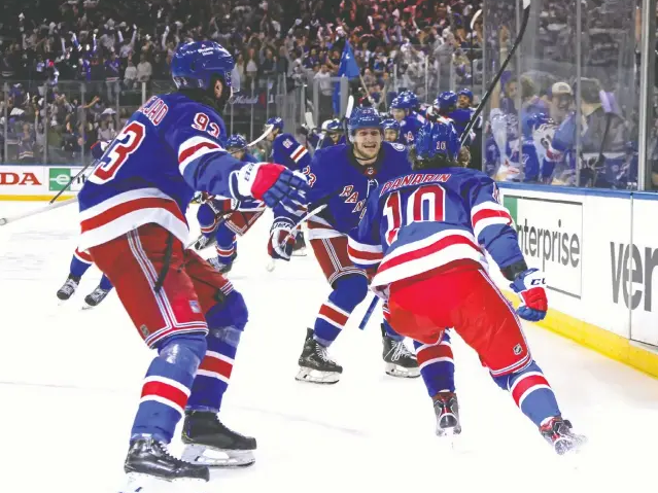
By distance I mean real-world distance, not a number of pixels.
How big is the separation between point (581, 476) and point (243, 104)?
26.3m

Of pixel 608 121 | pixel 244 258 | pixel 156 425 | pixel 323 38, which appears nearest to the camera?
pixel 156 425

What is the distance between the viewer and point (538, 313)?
19.0 feet

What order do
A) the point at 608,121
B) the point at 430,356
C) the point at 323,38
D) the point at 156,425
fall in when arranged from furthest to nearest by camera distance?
the point at 323,38, the point at 608,121, the point at 430,356, the point at 156,425

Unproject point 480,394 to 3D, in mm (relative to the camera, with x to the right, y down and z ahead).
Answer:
(647, 634, 8712)

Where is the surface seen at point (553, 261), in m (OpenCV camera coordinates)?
(1.32, 0.09, 11.97)

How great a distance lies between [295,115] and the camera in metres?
31.6

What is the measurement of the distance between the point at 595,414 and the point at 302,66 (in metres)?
29.7

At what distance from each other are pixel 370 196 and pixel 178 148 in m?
1.57

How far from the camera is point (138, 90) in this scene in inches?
1292

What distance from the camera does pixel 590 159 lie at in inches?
475

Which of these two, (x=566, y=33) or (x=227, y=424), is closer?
(x=227, y=424)

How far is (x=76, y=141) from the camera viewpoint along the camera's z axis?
3329cm

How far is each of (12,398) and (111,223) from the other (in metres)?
2.71

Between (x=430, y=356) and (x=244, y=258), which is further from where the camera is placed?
(x=244, y=258)

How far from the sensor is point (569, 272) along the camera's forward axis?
11.5 meters

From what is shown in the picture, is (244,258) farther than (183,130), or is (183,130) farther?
(244,258)

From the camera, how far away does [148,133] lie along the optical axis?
580 cm

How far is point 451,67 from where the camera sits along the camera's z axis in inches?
945

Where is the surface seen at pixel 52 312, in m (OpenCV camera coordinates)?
(-1.80, 0.43, 13.28)

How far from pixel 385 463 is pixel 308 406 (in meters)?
1.73

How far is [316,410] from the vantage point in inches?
319

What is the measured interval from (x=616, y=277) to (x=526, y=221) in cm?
269
